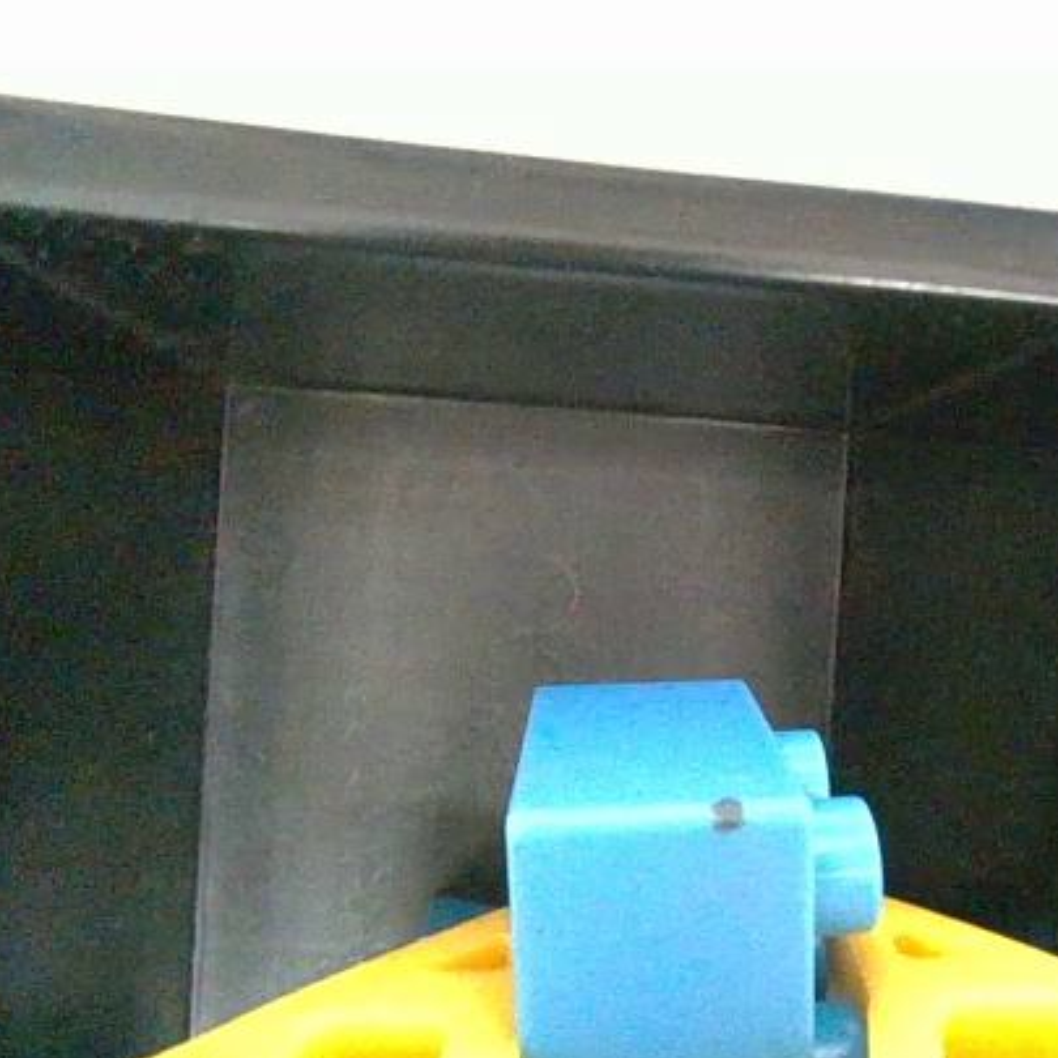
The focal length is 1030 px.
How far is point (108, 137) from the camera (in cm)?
8.3
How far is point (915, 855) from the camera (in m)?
0.132
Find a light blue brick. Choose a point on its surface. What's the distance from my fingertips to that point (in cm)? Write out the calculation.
Where the fingertips would meet: at (697, 955), depth ≈ 9.4 cm
Light blue brick: at (654, 913), depth ≈ 6.8 cm
Ahead = object depth - fingertip depth = 6.8 - 9.4 = -2.6 cm
Right of the fingertips ≈ -0.3 cm
Down from the fingertips ≈ -1.2 cm
Distance = √(ahead² + right² + down²) = √((-2.6)² + (-0.3)² + (-1.2)²) = 2.9 cm
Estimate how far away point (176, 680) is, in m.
0.143
